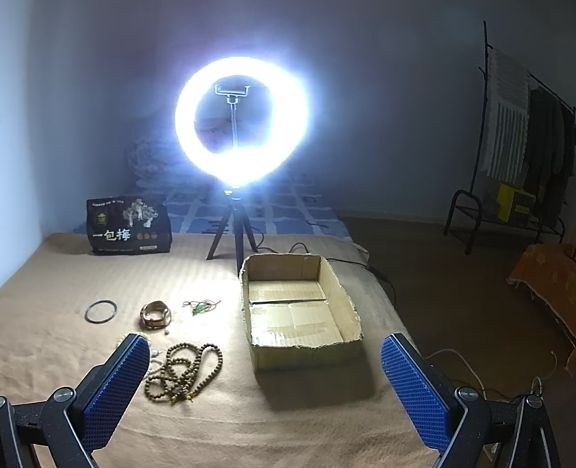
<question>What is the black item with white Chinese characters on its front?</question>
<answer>A black bag or package</answer>
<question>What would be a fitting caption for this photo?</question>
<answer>A glowing ring light stands behind a table set with beaded jewelry and an open cardboard box.</answer>
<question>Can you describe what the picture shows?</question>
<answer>In a dim room, a lit ring light on a tripod shines over a tan-covered surface holding an open box, a black package with white writing, and several bracelets and beads, with blue gripper fingers in the foreground and clothes hanging on a rack at the right.</answer>
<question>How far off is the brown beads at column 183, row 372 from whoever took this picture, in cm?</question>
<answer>35.4</answer>
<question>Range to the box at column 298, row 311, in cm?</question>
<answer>50.6</answer>
